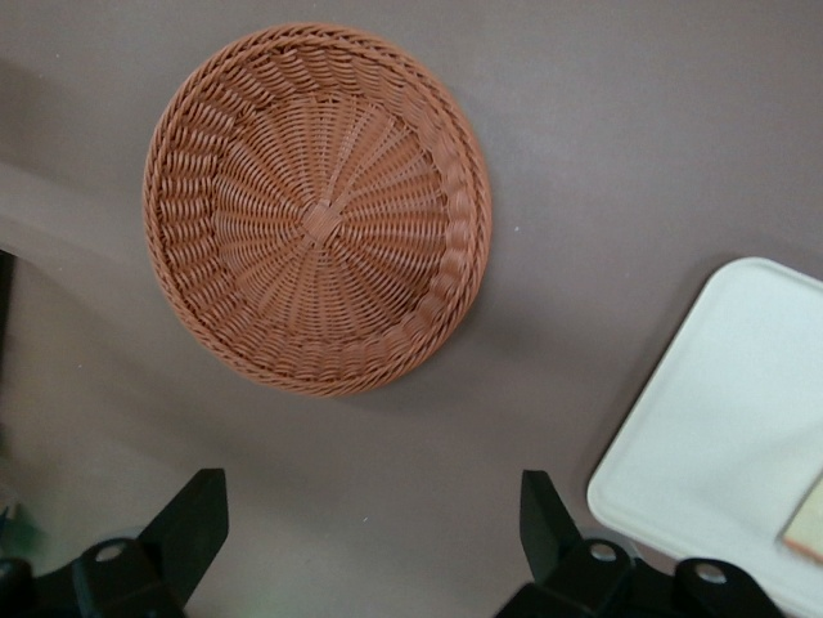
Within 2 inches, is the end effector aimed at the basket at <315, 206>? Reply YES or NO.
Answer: NO
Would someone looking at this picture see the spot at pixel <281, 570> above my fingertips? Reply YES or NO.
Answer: NO
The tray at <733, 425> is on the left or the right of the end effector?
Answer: right
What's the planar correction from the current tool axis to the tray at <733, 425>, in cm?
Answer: right by 28.6 centimetres, down by 8.4 centimetres
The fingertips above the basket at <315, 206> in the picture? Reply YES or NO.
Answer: NO
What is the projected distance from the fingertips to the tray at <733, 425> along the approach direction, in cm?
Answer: 24.9 centimetres
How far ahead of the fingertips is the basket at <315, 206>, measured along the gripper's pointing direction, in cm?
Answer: 30.0 centimetres
